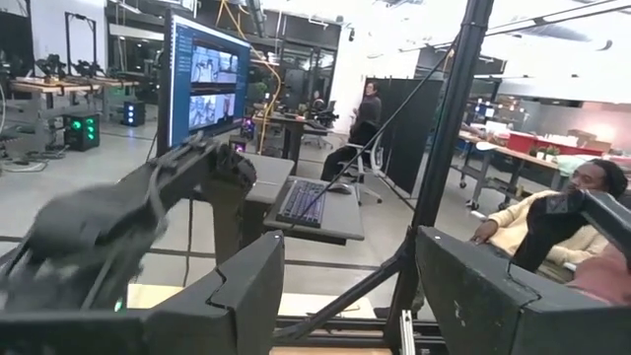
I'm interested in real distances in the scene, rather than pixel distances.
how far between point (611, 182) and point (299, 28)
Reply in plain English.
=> Point (611, 182) and point (299, 28) are 16 ft apart.
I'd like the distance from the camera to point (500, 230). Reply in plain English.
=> The camera's distance to point (500, 230) comes out to 6 ft.
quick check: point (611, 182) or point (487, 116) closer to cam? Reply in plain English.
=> In this photo, of point (611, 182) and point (487, 116), the one closer to the camera is point (611, 182).
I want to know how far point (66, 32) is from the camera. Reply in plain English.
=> Point (66, 32) sits 15 ft from the camera.
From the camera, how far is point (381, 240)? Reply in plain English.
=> The distance from the camera to point (381, 240) is 11 ft.
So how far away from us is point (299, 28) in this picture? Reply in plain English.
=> Measured from the camera, point (299, 28) is 17 ft away.
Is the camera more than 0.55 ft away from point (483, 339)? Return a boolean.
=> false
